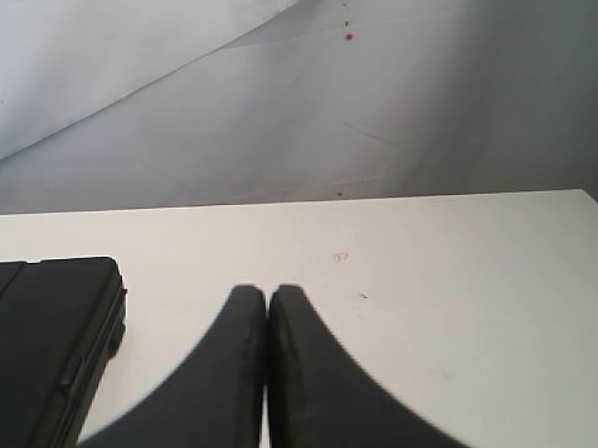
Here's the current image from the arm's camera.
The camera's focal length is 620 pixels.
What is the distance between the camera and the spot at [157, 273]?
Answer:
0.567 m.
Is the separation between the spot at [6, 312] and the camera under 0.2 m? (yes/no)
Answer:
No.
Of the spot at [56, 427] and the spot at [208, 164], which has the smaller depth?
Answer:
The spot at [56, 427].
